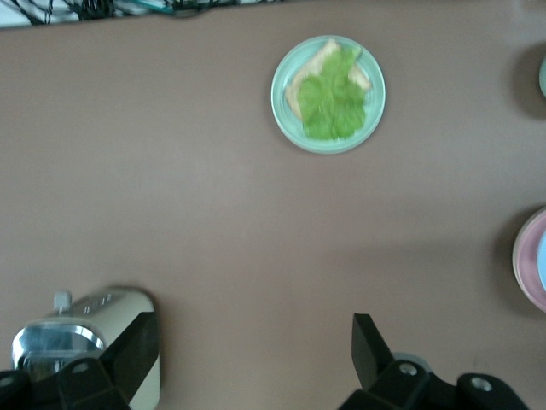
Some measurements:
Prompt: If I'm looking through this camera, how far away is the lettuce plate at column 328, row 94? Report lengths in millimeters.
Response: The lettuce plate at column 328, row 94 sits about 563 millimeters away.

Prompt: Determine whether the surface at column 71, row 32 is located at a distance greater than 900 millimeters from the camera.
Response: nope

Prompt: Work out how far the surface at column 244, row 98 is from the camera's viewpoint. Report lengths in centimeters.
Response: 61.2 centimeters.

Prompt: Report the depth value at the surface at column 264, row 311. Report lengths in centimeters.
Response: Its depth is about 63.2 centimeters.

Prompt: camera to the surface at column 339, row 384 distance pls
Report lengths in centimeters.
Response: Roughly 63.0 centimeters.

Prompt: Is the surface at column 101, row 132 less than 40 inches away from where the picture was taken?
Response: yep

